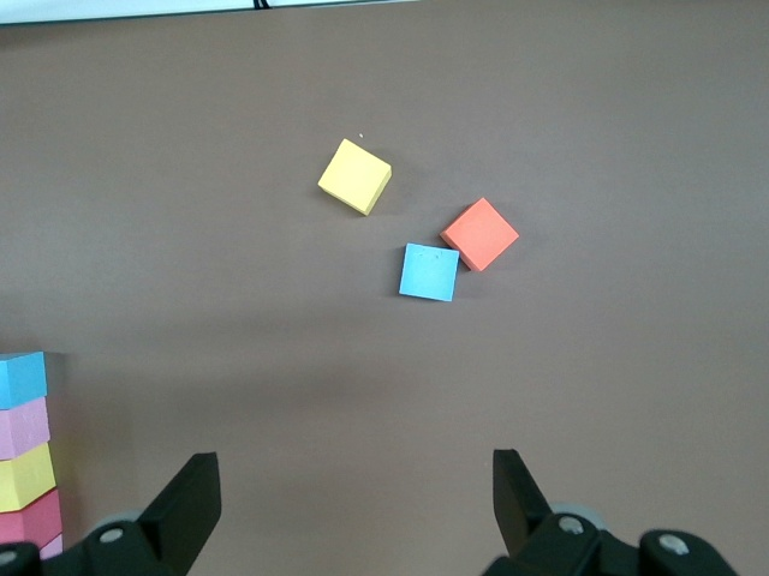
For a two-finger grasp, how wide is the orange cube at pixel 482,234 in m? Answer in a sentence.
From the image, the width of the orange cube at pixel 482,234 is estimated at 0.061 metres.
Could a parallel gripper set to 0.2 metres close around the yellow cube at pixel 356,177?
yes
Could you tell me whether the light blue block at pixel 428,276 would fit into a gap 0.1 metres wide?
yes
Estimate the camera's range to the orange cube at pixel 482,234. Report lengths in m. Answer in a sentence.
In camera coordinates, the orange cube at pixel 482,234 has a depth of 0.527 metres.
